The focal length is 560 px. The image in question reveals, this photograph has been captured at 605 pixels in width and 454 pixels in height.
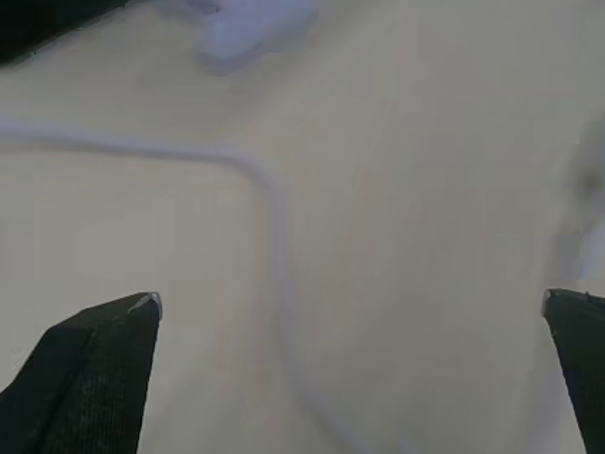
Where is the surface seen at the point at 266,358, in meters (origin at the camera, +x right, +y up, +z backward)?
(-0.012, -0.043, -0.182)

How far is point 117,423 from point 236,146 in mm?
181

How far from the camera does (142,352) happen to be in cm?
9.1

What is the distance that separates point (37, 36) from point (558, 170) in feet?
0.87

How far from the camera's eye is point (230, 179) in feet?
0.77

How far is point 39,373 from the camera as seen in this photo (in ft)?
0.22

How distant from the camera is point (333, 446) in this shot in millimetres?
162

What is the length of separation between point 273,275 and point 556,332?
0.12 metres

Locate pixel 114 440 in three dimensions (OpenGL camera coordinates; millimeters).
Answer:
(-26, -30, -76)

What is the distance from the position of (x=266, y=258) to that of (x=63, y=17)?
0.19m

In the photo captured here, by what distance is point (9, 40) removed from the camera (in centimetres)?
29.0

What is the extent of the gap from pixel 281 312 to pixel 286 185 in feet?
0.20

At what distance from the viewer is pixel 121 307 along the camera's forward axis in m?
0.09

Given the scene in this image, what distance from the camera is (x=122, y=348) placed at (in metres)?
0.08

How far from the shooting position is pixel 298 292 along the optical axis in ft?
0.66

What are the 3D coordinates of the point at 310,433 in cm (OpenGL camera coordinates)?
(0.2, -6.2, -16.5)

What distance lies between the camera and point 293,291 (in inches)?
7.92

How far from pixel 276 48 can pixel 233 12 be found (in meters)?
0.03
